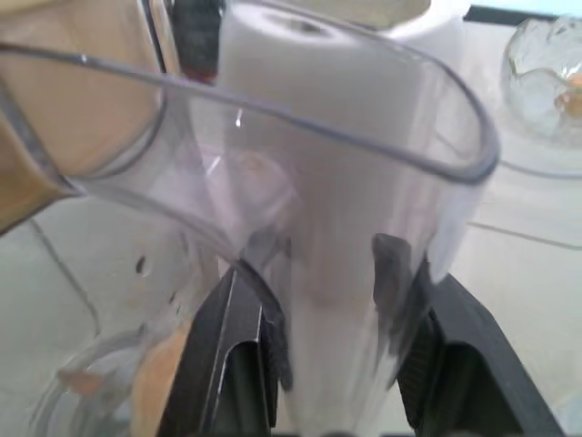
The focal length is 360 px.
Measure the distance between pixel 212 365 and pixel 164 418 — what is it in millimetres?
10

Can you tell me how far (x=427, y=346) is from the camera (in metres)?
0.066

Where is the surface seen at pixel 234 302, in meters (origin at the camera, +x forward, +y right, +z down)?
(0.070, -0.010, 0.016)

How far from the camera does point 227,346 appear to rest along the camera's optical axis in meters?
0.061

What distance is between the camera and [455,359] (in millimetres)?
62

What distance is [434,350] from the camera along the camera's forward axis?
0.064 m

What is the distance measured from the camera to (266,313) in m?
0.069

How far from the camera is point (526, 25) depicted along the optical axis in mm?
337

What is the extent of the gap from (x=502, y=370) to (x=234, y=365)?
4.4 centimetres

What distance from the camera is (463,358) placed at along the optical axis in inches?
2.43

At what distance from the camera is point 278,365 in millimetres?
71

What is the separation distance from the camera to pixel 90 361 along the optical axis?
6.05 inches

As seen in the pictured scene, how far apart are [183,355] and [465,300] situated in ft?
0.181

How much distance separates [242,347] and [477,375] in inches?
1.58

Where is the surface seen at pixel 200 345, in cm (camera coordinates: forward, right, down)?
(6.2, -1.5, 2.2)

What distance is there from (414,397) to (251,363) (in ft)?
0.110

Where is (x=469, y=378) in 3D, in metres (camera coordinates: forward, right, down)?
(0.061, 0.031, 0.028)
